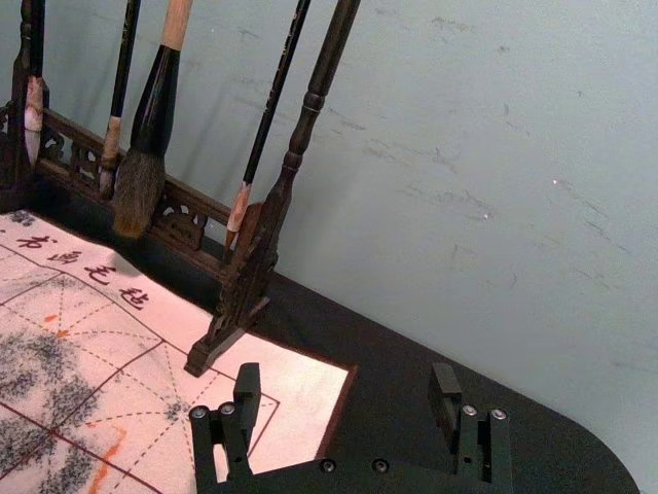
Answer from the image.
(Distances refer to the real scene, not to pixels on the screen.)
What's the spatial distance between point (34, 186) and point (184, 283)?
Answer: 6.7 in.
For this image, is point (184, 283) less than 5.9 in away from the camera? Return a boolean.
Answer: False
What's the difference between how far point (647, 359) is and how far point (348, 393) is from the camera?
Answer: 2.2 in.
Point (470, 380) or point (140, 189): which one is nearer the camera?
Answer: Point (140, 189).
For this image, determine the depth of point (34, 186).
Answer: 14.8 in.
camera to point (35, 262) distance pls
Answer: 12.8 in.
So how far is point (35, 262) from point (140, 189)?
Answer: 4.8 in.
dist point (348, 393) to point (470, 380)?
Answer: 6.1 in.
